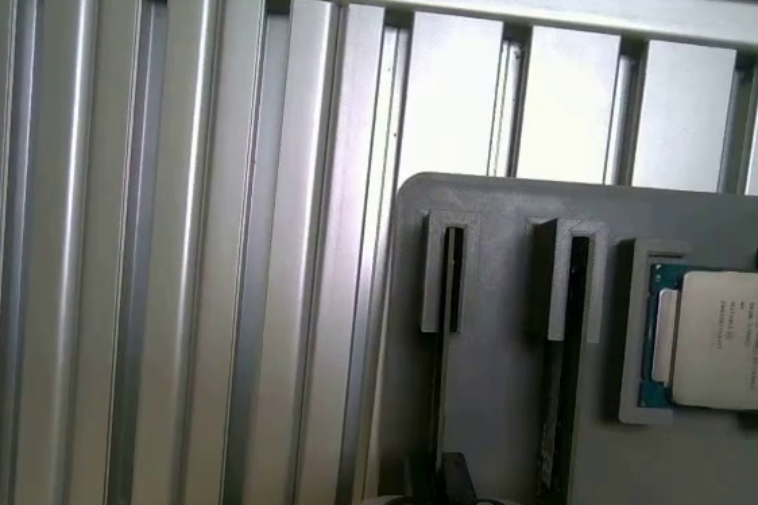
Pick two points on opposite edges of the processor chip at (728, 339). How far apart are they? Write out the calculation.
True span ≈ 4.2 cm
Edges: (724, 407), (733, 271)
Span in the image = √((733 − 724)² + (407 − 271)²) = 136 px
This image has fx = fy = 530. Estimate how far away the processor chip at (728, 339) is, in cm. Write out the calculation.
Distance = focal length × true span / span in the image = 530 × 4.2 / 136 = 16.4 cm
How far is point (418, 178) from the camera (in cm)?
17.1
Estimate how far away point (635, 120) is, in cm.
17.9
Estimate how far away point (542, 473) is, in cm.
17.1
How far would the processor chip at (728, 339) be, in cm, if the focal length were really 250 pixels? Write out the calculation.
Distance = focal length × true span / span in the image = 250 × 4.2 / 136 = 7.7 cm
